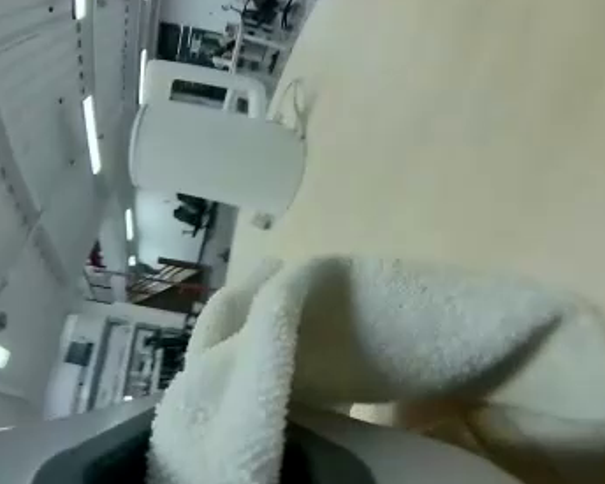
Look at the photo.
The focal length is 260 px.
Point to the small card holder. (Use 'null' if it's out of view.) null
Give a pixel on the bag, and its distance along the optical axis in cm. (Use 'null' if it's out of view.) null
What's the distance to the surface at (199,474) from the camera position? About 5.2 centimeters.
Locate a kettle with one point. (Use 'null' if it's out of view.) (215,152)
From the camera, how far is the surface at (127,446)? About 4.9 centimeters.
